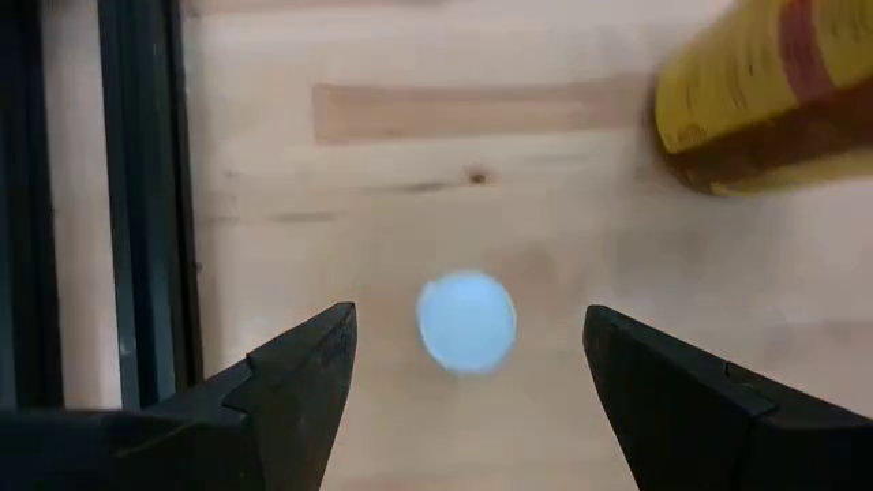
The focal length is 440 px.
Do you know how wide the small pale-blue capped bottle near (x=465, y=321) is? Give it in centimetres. 2.6
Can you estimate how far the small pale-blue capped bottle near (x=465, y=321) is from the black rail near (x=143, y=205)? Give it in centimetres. 12.2
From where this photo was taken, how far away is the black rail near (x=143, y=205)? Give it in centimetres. 15.4
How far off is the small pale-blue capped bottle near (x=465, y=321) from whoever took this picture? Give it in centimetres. 11.8
